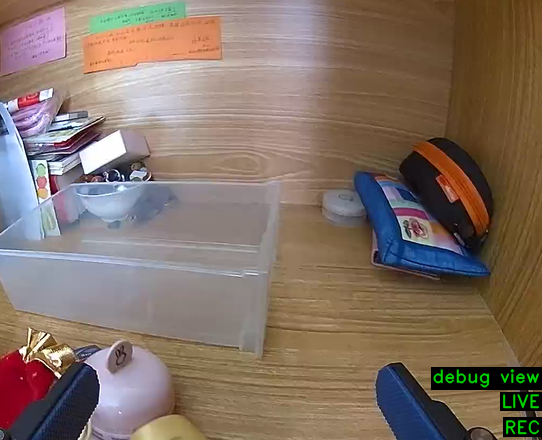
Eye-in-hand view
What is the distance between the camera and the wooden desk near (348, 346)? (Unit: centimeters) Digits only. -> 24.6
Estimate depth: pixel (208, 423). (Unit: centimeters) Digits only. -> 17.6
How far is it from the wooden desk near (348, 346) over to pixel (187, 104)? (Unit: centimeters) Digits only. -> 37.3
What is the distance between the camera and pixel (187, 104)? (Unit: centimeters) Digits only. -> 43.7
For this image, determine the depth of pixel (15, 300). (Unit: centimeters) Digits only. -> 24.2
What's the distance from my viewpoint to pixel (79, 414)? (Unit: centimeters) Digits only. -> 7.3
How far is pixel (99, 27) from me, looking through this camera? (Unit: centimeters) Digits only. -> 37.9
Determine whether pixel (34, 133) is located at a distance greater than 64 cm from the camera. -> No
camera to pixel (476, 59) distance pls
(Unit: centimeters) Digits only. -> 32.1
